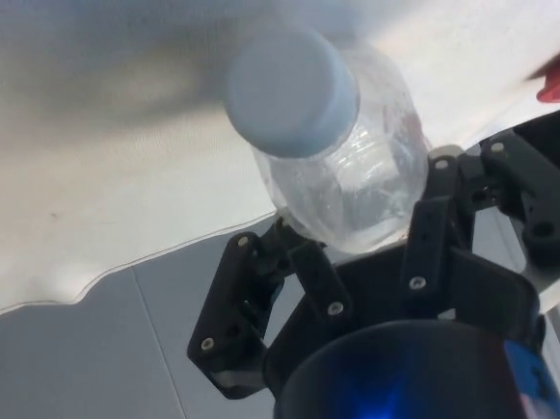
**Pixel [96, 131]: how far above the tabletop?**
about 0.000 m

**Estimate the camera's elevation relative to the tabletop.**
about 0.074 m

